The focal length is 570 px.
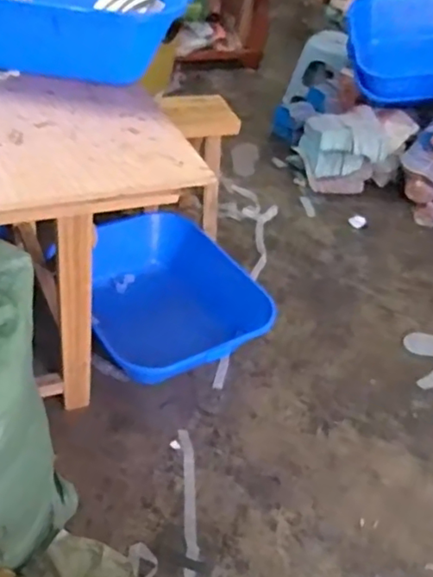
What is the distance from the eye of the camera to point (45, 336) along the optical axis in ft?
4.96

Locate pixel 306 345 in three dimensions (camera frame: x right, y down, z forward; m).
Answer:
(0.278, 0.189, 1.874)

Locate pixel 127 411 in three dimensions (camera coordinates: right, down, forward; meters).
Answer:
(-0.254, 0.351, 1.568)

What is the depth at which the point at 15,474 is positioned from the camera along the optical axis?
90.6 cm

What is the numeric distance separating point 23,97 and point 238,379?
3.107ft

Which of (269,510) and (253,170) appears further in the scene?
(253,170)

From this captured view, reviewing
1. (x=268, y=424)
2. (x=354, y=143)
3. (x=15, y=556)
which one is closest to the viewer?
(x=15, y=556)

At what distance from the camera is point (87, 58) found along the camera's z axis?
1.33 meters

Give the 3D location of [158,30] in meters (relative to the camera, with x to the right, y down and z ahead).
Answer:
(-0.135, -0.552, 1.305)

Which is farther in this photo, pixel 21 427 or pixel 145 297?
pixel 145 297

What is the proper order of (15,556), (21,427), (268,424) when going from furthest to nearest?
(268,424), (15,556), (21,427)

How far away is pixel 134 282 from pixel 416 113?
149.7 centimetres

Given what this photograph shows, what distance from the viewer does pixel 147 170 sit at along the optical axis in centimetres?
106.3

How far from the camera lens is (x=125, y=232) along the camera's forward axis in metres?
1.90

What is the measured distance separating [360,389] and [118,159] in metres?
1.07

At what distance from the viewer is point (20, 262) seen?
3.073ft

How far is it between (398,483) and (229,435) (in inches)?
17.10

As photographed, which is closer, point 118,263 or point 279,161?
point 118,263

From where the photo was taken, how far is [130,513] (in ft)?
4.28

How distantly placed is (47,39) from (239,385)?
1.02 metres

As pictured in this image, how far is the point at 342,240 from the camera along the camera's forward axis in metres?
2.33

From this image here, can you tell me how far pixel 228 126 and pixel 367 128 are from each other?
76.4 cm

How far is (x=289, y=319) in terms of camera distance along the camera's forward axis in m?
1.97
